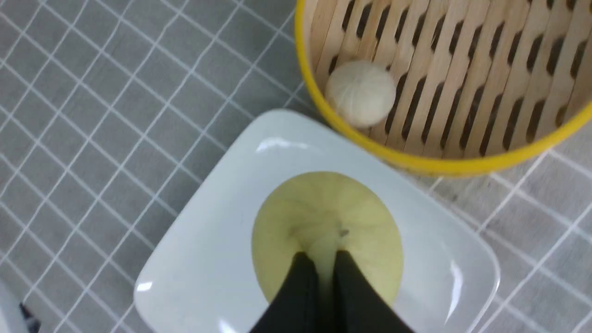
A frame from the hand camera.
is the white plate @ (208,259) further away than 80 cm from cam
nope
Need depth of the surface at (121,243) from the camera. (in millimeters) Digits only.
429
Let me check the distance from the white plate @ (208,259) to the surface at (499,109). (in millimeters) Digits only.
274
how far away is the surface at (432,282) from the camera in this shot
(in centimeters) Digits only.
32.8
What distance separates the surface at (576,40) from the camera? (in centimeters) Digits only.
29.1
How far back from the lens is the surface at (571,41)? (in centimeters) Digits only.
29.3
